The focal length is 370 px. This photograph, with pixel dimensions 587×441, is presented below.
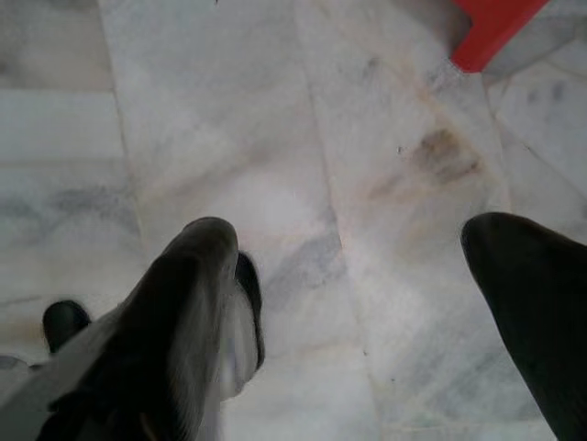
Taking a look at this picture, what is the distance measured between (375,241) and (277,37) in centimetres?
38.3

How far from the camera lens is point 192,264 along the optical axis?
0.07 m

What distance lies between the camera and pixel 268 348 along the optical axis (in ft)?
2.02

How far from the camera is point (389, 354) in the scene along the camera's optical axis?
63.0 centimetres

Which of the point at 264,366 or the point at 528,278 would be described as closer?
the point at 528,278

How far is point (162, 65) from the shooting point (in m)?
0.61

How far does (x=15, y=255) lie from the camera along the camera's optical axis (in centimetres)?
58.3

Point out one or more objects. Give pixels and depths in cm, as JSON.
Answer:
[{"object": "red stool leg", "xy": [495, 27], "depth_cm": 54.7}]

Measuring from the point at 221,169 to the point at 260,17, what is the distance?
0.27 meters

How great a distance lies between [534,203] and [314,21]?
50.0 cm

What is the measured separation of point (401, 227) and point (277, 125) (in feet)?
0.89

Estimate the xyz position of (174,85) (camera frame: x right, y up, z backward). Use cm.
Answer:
(-19.7, 21.7, -61.1)

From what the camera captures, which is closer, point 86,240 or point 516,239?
point 516,239

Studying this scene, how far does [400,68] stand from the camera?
0.65 metres

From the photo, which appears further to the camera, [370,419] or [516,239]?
[370,419]

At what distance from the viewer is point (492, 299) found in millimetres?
88

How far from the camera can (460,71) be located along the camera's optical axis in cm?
65.6

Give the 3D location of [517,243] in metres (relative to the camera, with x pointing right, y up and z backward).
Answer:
(0.048, -0.005, -0.080)
